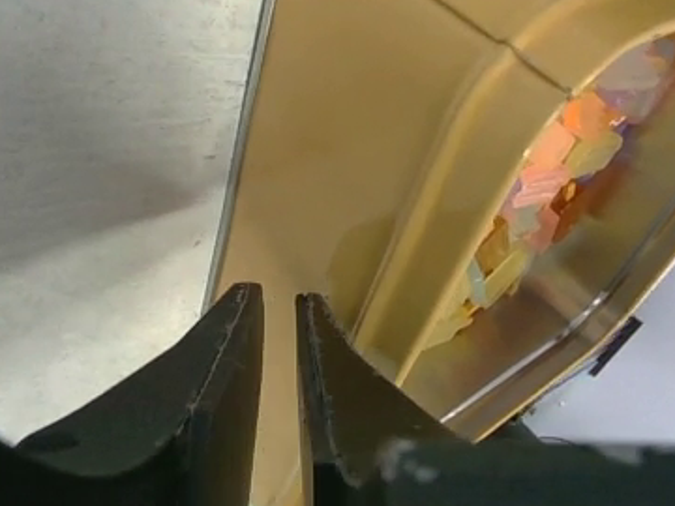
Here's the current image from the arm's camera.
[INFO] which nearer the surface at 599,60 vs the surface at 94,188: The surface at 599,60
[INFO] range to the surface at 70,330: 6.4 inches
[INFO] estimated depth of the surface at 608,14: 4.1 inches
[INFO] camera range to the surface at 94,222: 5.6 inches
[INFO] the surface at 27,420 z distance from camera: 6.9 inches
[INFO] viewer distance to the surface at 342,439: 3.0 inches
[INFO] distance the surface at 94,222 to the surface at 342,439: 3.4 inches
